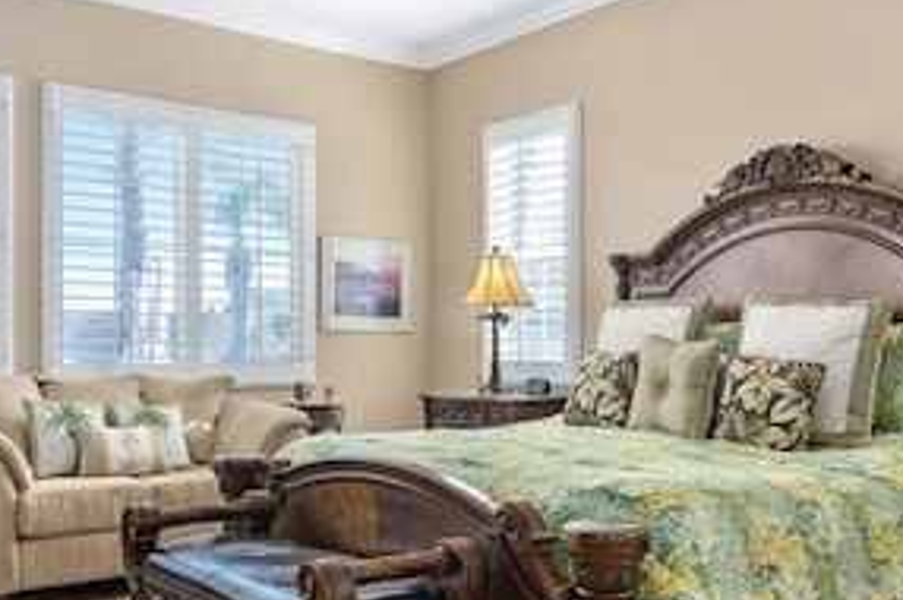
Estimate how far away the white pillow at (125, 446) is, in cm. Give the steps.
Endpoints: (78, 448), (160, 448)
Real size ≈ 38.2 cm
Apparent size = 160 − 78 = 82 px
Focal length ≈ 1040 px
Depth = focal length × real size ÷ apparent size = 1040 × 38.2 ÷ 82 = 484.5 cm
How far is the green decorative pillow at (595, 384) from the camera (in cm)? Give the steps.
Endpoints: (600, 350), (600, 427)
Real size ≈ 32.7 cm
Apparent size = 427 − 350 = 77 px
Depth = focal length × real size ÷ apparent size = 1040 × 32.7 ÷ 77 = 441.7 cm
